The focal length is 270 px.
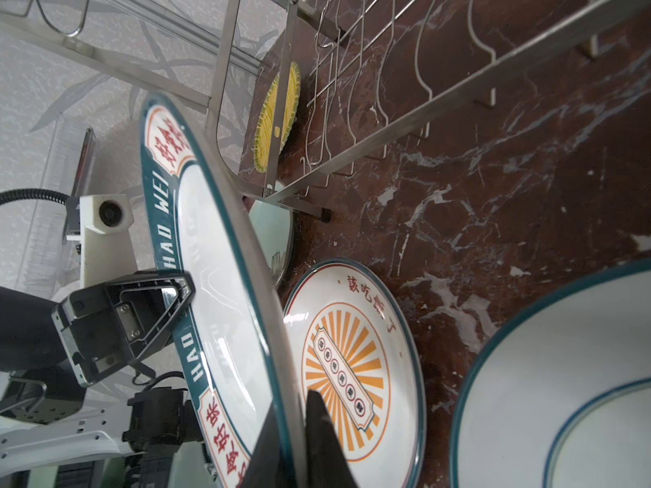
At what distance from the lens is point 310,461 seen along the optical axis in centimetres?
6.4

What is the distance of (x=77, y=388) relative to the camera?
0.254 m

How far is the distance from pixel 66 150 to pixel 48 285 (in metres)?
0.292

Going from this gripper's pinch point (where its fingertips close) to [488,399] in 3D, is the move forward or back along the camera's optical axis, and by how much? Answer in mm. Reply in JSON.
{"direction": "forward", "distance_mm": 58}

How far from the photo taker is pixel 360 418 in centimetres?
23.0

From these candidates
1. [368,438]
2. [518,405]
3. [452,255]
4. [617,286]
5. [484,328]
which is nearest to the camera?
[617,286]

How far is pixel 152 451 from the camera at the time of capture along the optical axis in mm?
392

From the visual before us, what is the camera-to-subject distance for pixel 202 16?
643 mm

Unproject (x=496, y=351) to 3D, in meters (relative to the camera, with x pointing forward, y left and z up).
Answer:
(0.148, -0.084, -0.050)

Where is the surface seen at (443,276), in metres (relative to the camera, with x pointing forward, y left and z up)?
(0.202, -0.080, -0.021)

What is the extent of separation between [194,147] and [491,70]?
0.109m

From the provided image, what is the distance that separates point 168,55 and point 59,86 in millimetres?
255

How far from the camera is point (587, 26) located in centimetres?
9.4

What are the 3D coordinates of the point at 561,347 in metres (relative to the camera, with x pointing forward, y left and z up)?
(0.137, -0.104, -0.044)

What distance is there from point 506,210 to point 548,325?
0.224 ft

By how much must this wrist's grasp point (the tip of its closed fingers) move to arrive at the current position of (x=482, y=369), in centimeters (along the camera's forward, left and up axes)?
(5.8, -9.2, -0.9)

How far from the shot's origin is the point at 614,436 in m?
0.126

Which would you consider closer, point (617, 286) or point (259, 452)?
point (259, 452)

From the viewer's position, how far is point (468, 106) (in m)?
0.211

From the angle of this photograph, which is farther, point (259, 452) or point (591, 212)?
point (591, 212)

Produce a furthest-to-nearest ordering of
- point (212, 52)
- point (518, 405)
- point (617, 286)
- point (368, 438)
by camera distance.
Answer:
1. point (212, 52)
2. point (368, 438)
3. point (518, 405)
4. point (617, 286)

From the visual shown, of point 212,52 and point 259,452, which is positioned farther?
point 212,52

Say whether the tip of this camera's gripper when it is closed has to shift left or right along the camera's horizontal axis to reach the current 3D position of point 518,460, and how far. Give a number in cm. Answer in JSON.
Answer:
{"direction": "right", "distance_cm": 10.5}

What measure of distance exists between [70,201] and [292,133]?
0.324m

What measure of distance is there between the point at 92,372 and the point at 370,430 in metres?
0.218

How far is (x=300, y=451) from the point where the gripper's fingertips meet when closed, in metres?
0.032

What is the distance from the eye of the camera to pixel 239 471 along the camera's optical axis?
0.166 meters
